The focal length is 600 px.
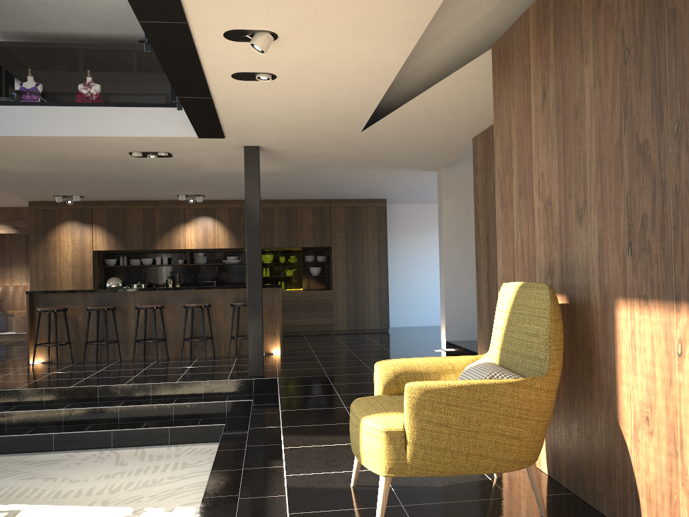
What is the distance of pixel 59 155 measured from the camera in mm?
7287

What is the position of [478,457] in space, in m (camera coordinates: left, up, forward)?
(-0.59, -0.84, 2.63)

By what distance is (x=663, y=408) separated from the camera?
2.35 meters

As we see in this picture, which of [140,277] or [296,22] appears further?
[140,277]

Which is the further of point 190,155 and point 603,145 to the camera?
point 190,155

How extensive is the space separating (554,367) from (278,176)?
6.97m

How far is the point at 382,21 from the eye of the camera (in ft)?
11.9

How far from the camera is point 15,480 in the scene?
513cm

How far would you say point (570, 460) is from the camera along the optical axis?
3.10 meters

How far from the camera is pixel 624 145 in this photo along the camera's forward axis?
8.44 feet

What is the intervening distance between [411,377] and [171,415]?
3966 millimetres

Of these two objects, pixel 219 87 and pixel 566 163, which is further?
pixel 219 87

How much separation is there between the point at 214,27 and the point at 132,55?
27.5m

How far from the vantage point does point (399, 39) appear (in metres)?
3.91

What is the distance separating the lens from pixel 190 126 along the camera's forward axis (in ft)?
21.2

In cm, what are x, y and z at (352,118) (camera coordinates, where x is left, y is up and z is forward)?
(-8, 146, 588)

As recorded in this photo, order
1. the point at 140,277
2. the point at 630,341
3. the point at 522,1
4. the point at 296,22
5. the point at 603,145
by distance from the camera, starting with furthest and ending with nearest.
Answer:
the point at 140,277 → the point at 522,1 → the point at 296,22 → the point at 603,145 → the point at 630,341

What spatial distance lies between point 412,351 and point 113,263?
6561 mm

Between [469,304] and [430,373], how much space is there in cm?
567

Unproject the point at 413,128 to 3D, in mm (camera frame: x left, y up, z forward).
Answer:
(-733, 1464, 6343)

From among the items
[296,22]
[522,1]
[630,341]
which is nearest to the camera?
[630,341]

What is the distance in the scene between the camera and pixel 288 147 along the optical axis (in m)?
7.13

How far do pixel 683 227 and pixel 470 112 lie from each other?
378 cm
